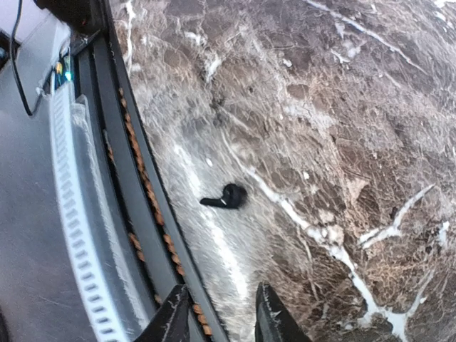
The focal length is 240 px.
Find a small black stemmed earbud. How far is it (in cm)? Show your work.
Position in the image: (224, 196)
Edges: (223, 188), (223, 208)
Apparent size = 208 − 188 = 20 px
True size ≈ 1.5 cm
Distance = focal length × true size ÷ apparent size = 240 × 1.5 ÷ 20 = 18.0 cm
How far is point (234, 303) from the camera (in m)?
0.153
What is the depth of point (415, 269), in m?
0.121
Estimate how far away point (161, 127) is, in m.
0.205
